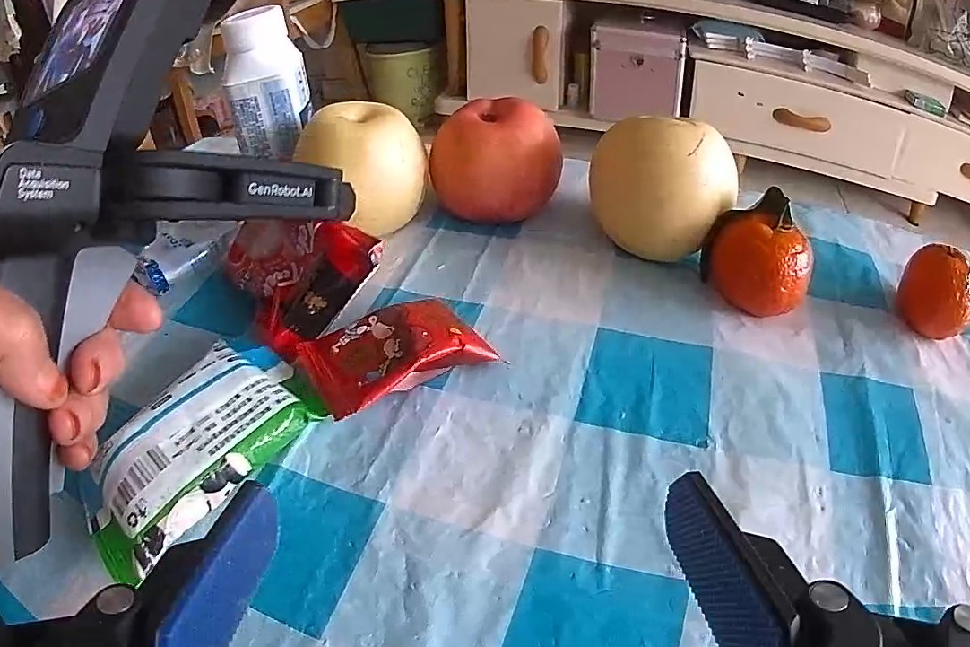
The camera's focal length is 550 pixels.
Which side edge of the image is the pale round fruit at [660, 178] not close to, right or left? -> Left.
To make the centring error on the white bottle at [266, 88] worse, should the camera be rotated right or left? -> Right.
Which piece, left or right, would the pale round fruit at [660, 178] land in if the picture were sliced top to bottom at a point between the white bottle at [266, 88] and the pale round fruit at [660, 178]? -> Right.
